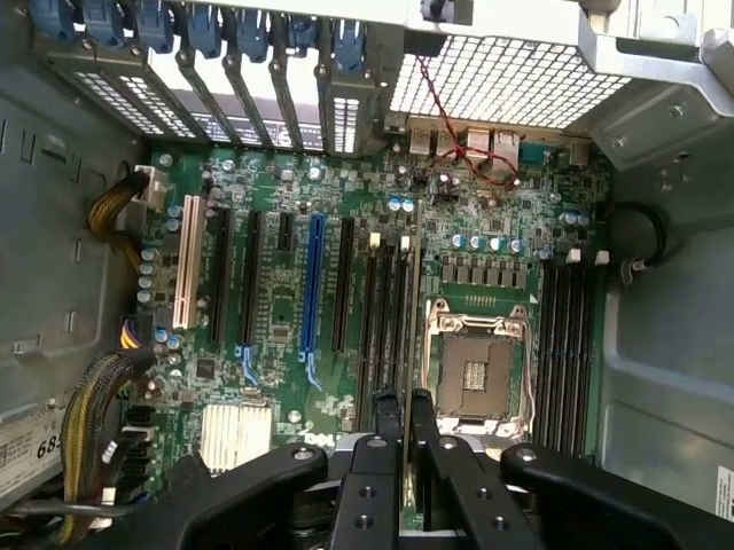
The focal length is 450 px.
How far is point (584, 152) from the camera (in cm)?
29.8
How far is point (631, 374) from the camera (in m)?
0.289
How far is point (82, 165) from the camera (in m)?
0.238
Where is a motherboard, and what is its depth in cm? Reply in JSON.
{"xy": [283, 309], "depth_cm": 30.5}
